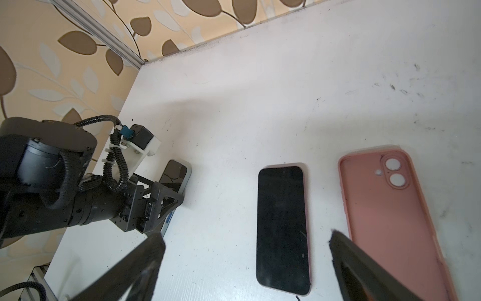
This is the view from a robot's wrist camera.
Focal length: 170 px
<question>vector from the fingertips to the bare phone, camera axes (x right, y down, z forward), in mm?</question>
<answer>(52, 51, 137)</answer>
